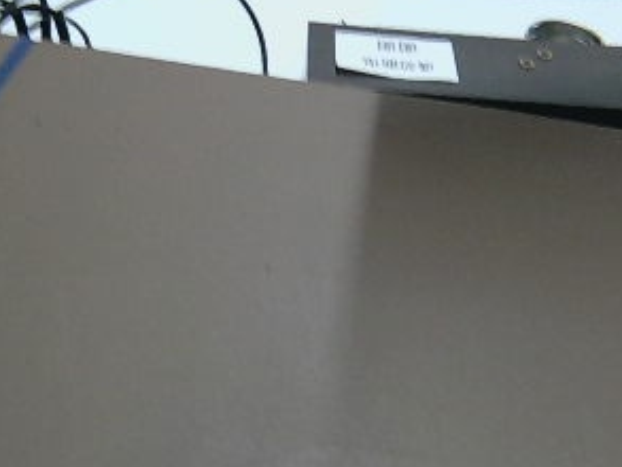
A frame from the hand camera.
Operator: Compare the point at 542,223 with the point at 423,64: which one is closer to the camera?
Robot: the point at 542,223
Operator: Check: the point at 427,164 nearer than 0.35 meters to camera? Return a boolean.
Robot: false
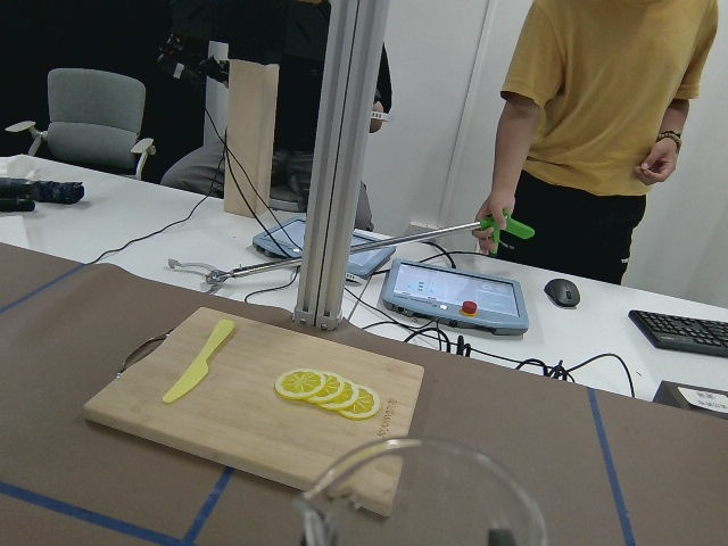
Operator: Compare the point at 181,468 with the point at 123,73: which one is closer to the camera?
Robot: the point at 181,468
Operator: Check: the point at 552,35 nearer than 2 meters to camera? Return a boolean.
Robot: true
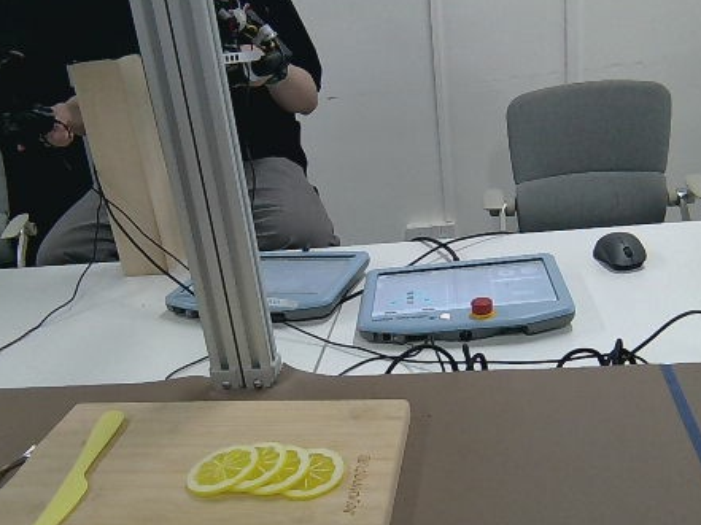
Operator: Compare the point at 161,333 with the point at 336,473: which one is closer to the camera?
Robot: the point at 336,473
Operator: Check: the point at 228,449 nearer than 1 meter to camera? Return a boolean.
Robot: true
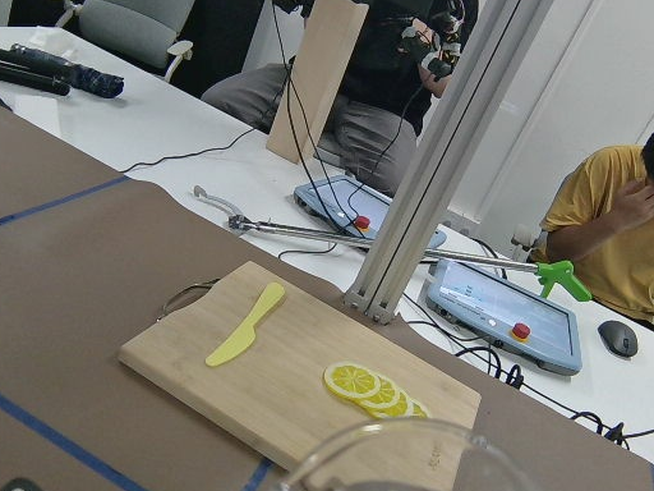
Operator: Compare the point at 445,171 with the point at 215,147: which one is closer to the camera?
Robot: the point at 445,171
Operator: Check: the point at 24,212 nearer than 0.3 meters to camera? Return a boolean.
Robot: false
